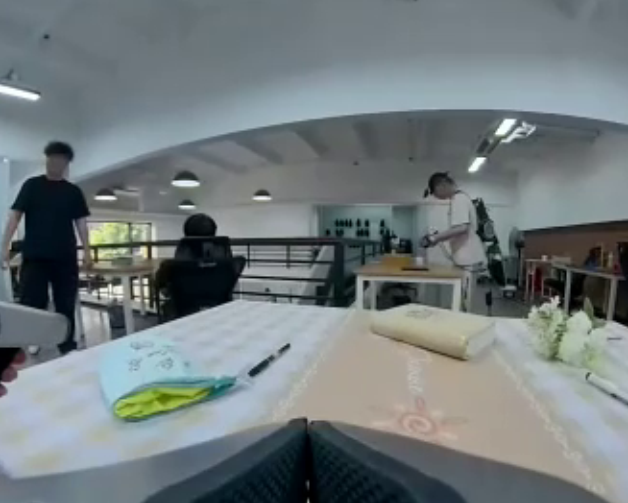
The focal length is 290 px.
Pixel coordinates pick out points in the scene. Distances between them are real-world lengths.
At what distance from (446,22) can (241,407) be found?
141.90 inches

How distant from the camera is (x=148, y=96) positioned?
11.532 feet

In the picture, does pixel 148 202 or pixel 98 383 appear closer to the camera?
pixel 98 383

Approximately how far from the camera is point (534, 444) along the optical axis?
21.9 cm

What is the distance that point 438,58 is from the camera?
2.483 m

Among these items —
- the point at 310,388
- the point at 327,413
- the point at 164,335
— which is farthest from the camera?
the point at 164,335

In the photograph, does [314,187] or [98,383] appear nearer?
[98,383]

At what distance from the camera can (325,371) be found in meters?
0.435

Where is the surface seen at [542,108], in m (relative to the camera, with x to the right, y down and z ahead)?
(2.117, -1.376, 2.191)

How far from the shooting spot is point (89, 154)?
13.117ft

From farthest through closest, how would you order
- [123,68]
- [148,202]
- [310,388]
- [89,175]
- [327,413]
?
[148,202]
[89,175]
[123,68]
[310,388]
[327,413]

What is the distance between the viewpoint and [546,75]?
7.086 feet

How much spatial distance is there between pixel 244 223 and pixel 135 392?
17.957 feet

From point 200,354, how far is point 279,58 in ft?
11.196

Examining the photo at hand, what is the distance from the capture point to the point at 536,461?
19.4 cm

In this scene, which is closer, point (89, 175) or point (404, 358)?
point (404, 358)

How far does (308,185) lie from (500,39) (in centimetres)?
389.3

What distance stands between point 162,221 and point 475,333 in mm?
5821

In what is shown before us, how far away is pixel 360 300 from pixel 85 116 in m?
5.313

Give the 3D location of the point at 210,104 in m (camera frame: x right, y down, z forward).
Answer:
(-1.237, -1.795, 3.238)

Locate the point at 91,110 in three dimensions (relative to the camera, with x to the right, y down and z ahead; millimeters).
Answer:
(-3665, -2432, 3913)

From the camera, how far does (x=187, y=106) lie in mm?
3342

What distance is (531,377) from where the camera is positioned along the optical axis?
369 millimetres
